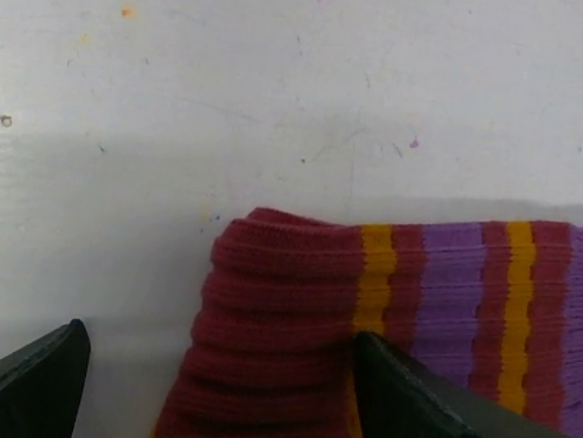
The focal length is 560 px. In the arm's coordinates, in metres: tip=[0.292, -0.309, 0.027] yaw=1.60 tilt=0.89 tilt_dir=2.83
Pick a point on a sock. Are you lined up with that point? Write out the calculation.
Sock: at (537, 313)
Where the gripper would land if it went straight down: (218, 340)
Error right in the picture ≈ 0.099 m
Error up in the picture ≈ 0.005 m
Picture right, in the arm's axes = (cos(yaw), sin(yaw)) = (cos(1.60), sin(1.60)) = (-0.029, 1.000)
Picture up, in the arm's axes = (-sin(yaw), cos(yaw)) = (-1.000, -0.029)
Move = error right · picture right + error up · picture up = 0.099 · (-0.029, 1.000) + 0.005 · (-1.000, -0.029) = (-0.008, 0.099) m
New position = tip + move = (0.292, -0.309) + (-0.008, 0.099) = (0.284, -0.210) m
Length of the move = √((-0.008)² + 0.099²) = 0.099 m
Lined up (within 0.02 m)? 0.099 ≥ 0.02, so no
